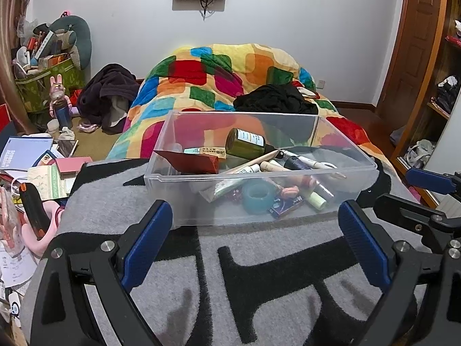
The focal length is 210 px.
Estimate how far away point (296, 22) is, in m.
1.608
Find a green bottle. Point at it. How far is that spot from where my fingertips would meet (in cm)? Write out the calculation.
Where the fingertips would meet: at (255, 197), depth: about 13.1 cm
Green bottle: at (243, 143), depth: about 30.1 cm
Ahead = object depth - fingertip depth = 30.1 - 13.1 = 17.0 cm
Right of the fingertips: about -1.8 cm
Down from the fingertips: about -3.3 cm
Total distance = sqrt(ahead^2 + right^2 + down^2) = sqrt(17.0^2 + (-1.8)^2 + (-3.3)^2) = 17.4 cm
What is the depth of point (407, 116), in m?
1.794
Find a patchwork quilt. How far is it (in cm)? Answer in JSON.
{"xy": [205, 77], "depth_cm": 79.3}
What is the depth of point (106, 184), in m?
0.237
